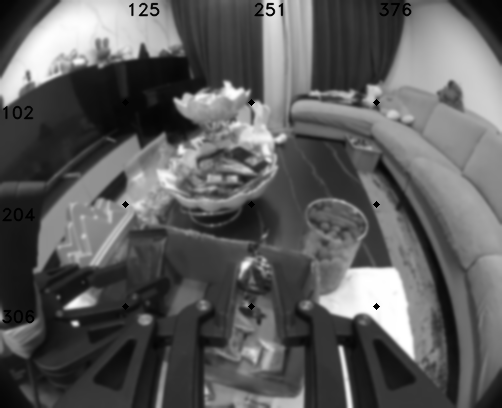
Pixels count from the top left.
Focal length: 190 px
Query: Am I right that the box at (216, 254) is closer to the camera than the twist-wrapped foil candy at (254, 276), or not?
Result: no
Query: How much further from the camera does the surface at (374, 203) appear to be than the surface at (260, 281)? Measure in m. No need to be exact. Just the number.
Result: 0.99
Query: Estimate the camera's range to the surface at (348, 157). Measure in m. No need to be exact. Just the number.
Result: 0.72
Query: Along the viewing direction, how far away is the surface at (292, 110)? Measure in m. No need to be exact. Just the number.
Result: 1.55
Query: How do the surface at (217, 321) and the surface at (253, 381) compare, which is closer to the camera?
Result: surface at (217, 321)
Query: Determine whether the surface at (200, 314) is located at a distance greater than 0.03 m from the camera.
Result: yes
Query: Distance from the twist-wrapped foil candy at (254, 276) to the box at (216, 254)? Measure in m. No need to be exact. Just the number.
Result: 0.14
